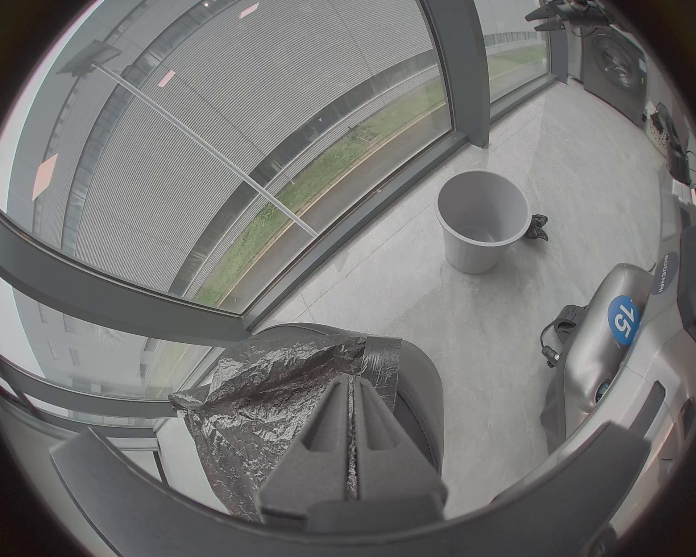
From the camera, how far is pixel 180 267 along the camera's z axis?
532mm

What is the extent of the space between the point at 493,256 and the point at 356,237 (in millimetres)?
510

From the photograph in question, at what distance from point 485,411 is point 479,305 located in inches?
12.47

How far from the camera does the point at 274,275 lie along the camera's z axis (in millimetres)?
814

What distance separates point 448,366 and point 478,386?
11.0 centimetres

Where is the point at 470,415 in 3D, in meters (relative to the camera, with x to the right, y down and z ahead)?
(0.351, 0.391, 0.413)

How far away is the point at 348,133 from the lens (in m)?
0.534

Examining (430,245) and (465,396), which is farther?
(430,245)

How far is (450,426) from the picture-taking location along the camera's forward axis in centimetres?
42.5

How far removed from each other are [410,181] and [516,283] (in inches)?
21.35

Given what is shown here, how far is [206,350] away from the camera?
0.871 meters

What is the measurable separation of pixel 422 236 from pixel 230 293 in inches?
32.05

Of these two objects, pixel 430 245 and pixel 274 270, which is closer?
pixel 430 245

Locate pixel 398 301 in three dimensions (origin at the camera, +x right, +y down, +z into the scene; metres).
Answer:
(0.166, 0.073, 0.615)

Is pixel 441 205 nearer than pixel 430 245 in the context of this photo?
Yes

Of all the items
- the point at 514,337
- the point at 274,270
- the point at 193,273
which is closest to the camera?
the point at 514,337

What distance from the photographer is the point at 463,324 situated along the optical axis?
1.653 ft

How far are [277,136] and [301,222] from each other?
322mm

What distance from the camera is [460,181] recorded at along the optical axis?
0.412 metres

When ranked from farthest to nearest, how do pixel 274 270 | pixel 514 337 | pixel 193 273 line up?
pixel 274 270
pixel 193 273
pixel 514 337

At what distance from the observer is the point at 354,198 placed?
0.744 m

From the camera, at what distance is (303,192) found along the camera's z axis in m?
0.619

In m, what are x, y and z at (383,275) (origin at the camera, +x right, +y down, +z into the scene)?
(0.125, -0.016, 0.665)
